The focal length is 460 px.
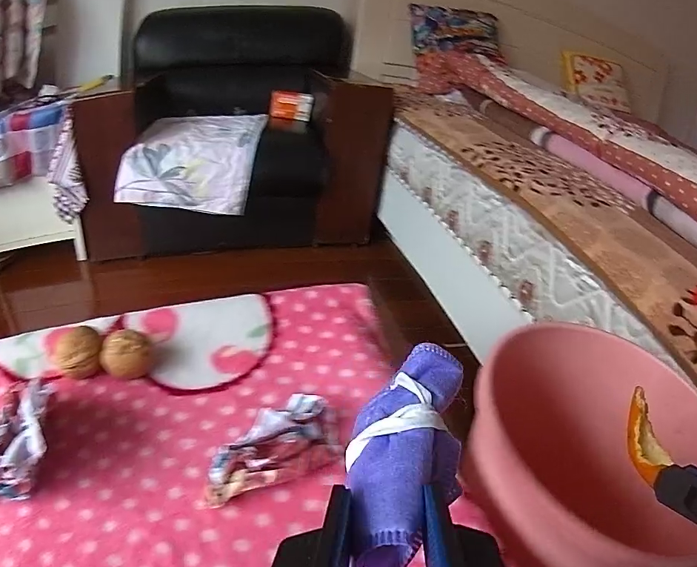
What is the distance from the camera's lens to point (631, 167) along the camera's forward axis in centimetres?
79.0

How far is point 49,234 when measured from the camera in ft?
4.10

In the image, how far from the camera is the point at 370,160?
1.35 metres

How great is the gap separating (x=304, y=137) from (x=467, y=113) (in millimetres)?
493

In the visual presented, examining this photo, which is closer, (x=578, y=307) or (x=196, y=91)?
(x=578, y=307)

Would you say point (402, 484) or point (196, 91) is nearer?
point (402, 484)

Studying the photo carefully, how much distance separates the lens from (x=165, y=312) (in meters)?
0.33

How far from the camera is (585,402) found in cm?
35.7

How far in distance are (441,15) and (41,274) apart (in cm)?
171.6

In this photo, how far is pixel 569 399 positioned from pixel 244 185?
3.509 ft

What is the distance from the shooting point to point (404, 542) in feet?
0.30

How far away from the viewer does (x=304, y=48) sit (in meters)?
1.59

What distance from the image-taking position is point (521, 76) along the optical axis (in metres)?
1.39

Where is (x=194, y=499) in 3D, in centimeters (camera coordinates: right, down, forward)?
(-8.6, 11.2, 21.7)

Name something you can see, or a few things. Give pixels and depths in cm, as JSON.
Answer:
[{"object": "bed", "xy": [651, 236], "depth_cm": 64.1}, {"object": "pink dotted table cover", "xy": [59, 562], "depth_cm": 17.0}, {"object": "black armchair", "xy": [238, 41], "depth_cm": 151.9}, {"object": "peel", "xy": [641, 437], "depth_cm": 17.9}, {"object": "bin", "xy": [510, 465], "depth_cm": 21.6}, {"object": "purple cloth", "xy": [404, 451], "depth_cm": 11.9}]

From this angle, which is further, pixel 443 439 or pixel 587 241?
pixel 587 241

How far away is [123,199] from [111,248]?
197mm

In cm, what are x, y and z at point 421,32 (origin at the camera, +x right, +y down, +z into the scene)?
(26.0, -102.4, 162.6)
